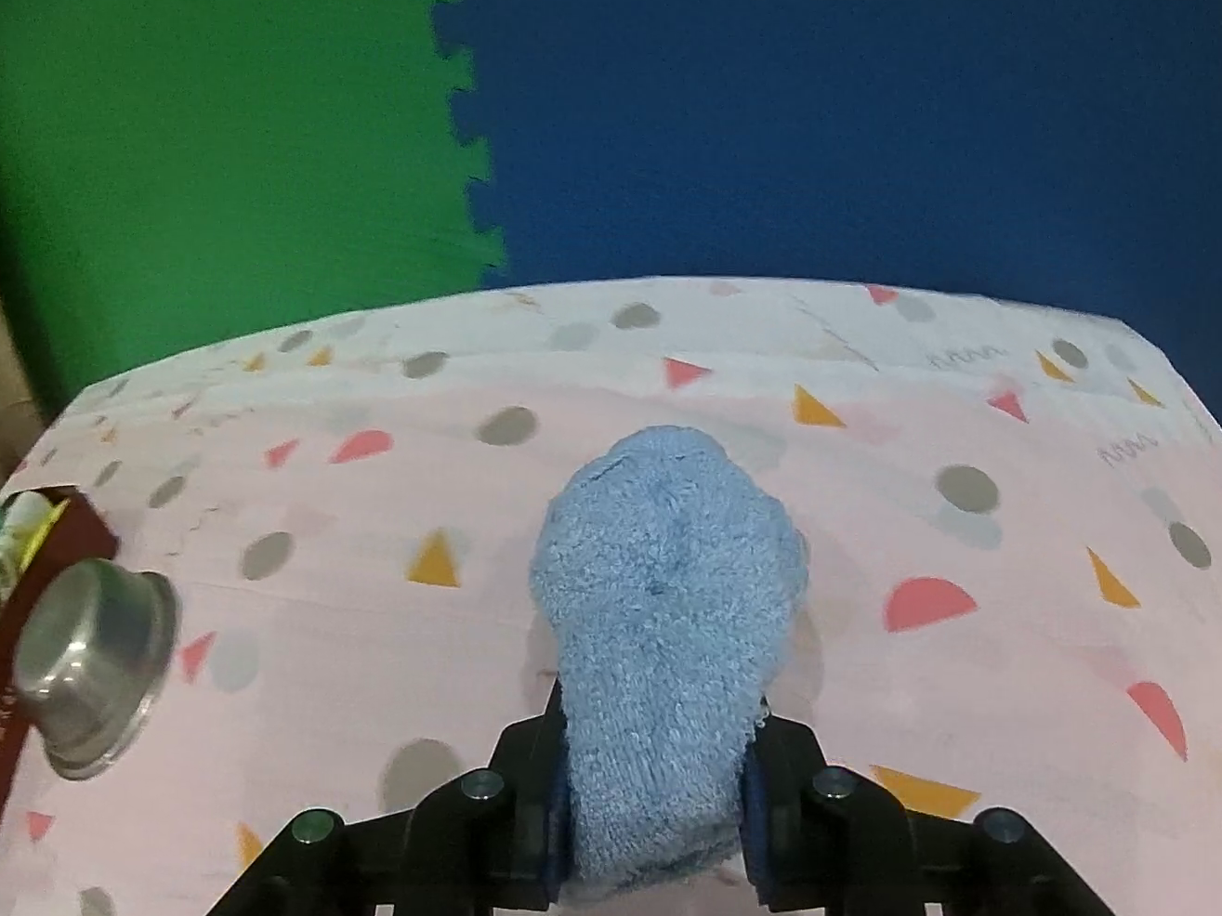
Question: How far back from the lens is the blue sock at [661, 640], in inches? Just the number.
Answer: 3.7

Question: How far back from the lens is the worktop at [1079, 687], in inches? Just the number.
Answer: 6.4

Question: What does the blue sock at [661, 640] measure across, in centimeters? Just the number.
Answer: 4.0

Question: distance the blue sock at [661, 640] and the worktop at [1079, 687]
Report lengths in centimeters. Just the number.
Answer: 17.3

